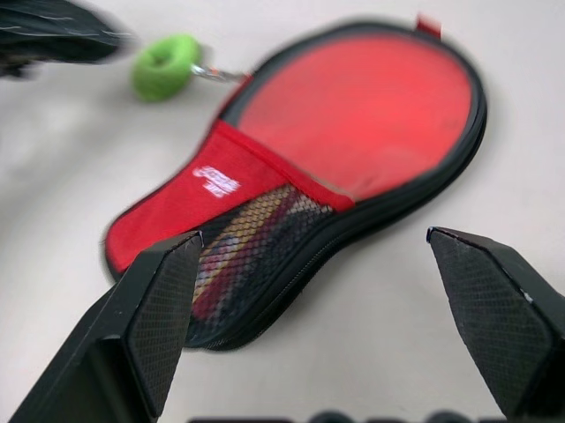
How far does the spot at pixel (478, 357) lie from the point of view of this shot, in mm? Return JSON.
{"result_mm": 80}
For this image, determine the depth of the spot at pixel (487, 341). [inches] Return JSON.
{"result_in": 3.0}
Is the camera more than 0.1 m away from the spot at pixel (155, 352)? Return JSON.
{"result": false}
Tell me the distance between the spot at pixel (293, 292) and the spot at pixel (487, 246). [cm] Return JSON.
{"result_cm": 9.7}
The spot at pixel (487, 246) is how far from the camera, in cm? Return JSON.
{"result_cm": 7.9}
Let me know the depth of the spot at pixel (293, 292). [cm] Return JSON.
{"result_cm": 16.2}
